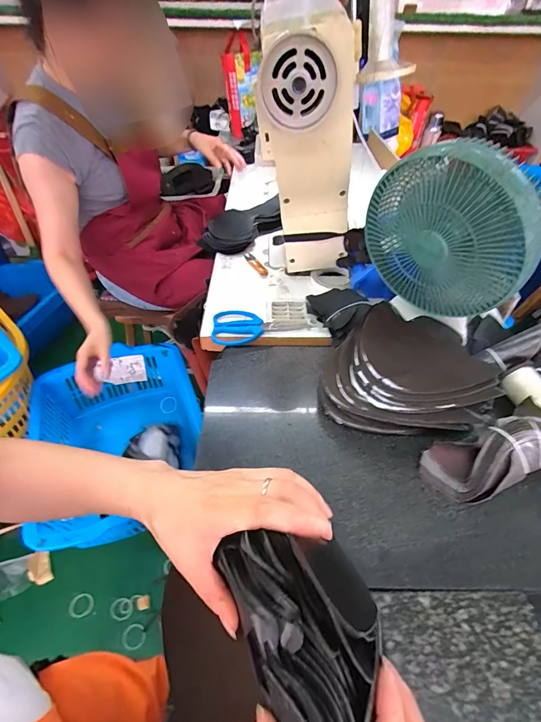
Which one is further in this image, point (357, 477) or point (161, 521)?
point (357, 477)

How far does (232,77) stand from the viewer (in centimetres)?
150.6

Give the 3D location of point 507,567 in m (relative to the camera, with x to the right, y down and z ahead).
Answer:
(0.253, 0.220, 0.380)

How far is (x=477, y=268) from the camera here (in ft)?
1.491

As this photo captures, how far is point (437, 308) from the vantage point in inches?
21.80

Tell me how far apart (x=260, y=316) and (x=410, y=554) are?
0.477m

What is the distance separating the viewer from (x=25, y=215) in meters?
2.281

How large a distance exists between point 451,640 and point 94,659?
404 millimetres

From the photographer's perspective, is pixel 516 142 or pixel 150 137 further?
pixel 516 142

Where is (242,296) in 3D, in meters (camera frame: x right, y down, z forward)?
(-0.058, -0.135, 0.752)

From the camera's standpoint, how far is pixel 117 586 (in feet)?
3.455

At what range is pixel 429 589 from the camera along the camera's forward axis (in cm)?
36.5

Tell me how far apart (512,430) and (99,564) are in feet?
3.917

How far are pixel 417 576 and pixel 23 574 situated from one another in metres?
1.227

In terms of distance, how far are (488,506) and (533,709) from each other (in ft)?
0.580

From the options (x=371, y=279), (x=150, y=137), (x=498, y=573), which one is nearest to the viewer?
(x=498, y=573)

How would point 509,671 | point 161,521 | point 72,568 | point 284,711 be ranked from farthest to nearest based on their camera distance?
point 72,568 → point 509,671 → point 161,521 → point 284,711

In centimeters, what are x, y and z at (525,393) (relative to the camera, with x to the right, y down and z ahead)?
(35.7, 4.6, 49.9)

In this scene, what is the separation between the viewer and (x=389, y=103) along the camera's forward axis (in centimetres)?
149.0

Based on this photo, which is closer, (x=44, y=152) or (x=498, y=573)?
(x=498, y=573)

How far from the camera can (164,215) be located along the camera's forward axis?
109.3 cm

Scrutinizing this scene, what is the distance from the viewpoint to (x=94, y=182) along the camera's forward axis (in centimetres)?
95.1

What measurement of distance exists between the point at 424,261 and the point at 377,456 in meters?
0.279
